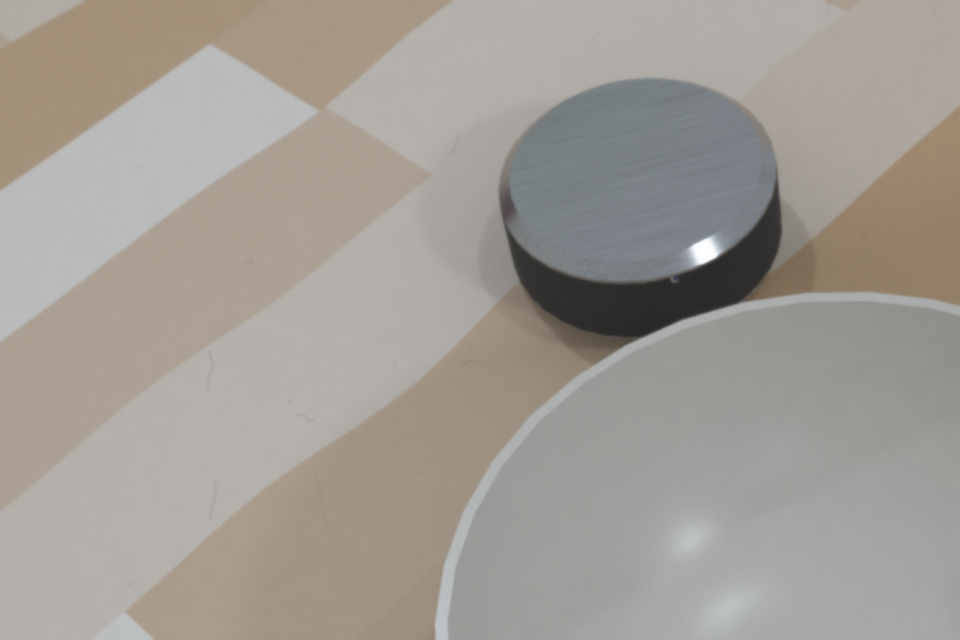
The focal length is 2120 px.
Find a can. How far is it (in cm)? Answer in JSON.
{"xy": [641, 206], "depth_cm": 63.3}
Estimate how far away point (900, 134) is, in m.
0.682
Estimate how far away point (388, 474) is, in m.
0.629
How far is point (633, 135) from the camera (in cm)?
65.3
